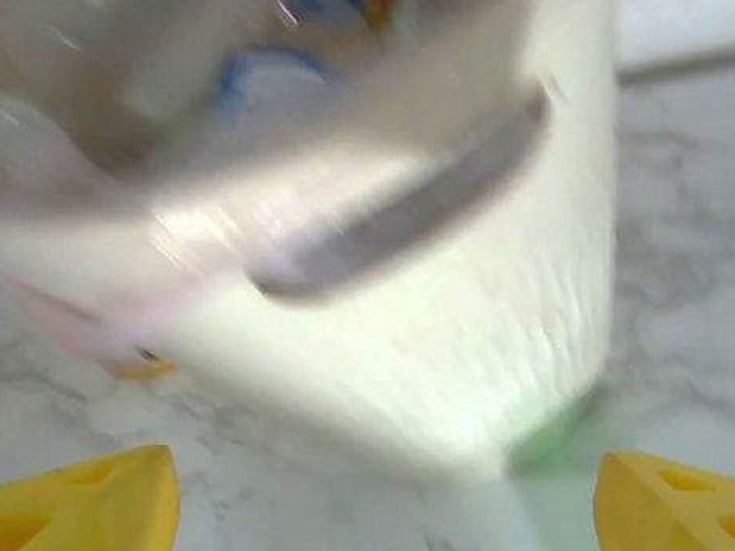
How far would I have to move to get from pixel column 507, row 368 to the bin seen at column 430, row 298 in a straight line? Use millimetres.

82

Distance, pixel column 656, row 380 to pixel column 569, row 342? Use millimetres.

119

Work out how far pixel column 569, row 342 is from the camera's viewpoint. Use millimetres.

278

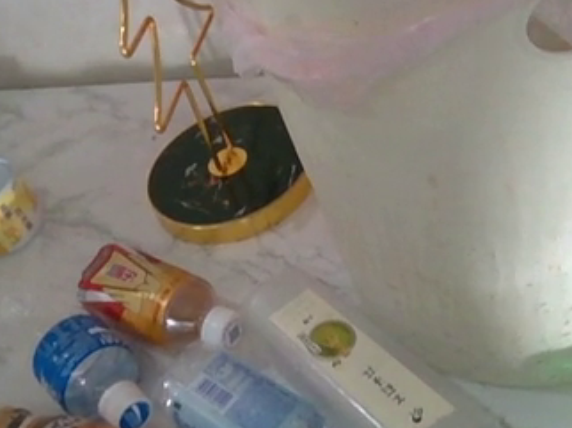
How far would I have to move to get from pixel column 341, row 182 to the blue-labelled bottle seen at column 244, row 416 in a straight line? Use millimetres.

149

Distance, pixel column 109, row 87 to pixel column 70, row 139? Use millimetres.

86

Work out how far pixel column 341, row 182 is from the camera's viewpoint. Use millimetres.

349

